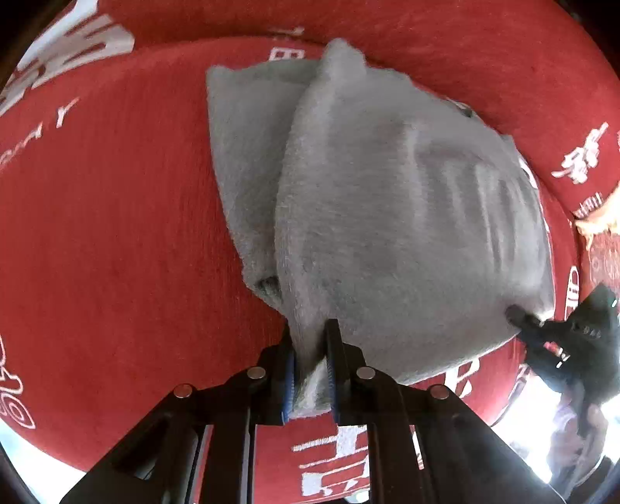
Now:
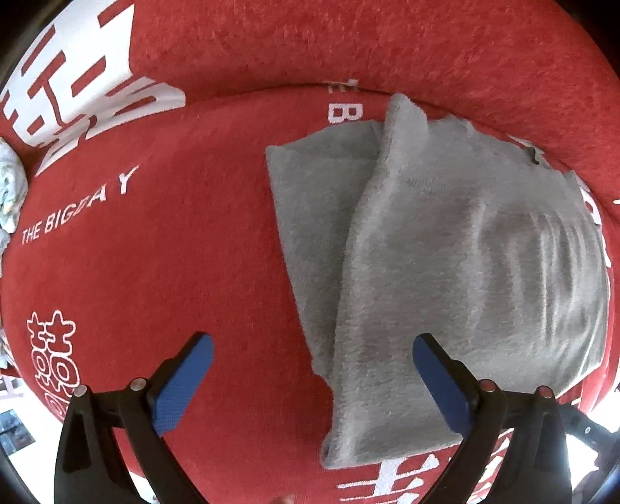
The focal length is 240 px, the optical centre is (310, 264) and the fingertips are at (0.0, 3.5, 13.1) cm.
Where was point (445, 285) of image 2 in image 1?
[386, 183]
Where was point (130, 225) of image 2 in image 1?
[60, 153]
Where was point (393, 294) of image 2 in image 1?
[333, 186]
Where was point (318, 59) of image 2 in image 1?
[271, 5]
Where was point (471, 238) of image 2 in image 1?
[406, 149]
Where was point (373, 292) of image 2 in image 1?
[314, 179]
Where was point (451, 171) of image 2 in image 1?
[386, 100]
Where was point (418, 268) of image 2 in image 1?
[357, 166]
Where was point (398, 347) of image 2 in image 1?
[344, 239]
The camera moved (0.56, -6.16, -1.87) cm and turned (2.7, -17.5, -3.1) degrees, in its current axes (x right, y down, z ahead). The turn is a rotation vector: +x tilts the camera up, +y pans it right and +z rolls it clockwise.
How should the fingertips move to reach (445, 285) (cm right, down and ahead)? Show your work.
Match in image 1: (386, 183)
Lens distortion: too large to triangulate
Depth ≈ 15.8 cm
Right of the camera ≈ 10.1 cm
Down from the camera ≈ 1.6 cm
Offset = (right, down, depth) − fingertips = (10.1, 1.6, 15.8) − (0.0, 3.5, 13.1) = (10.1, -1.9, 2.7) cm
Between the fingers? no
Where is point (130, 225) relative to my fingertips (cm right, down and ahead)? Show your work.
Match in image 1: (60, 153)
Lens distortion: too large to triangulate
Depth ≈ 17.7 cm
Right of the camera ≈ -17.1 cm
Down from the camera ≈ -3.7 cm
Offset = (right, down, depth) − fingertips = (-17.1, -3.7, 17.7) − (0.0, 3.5, 13.1) = (-17.1, -7.2, 4.6) cm
Between the fingers? no
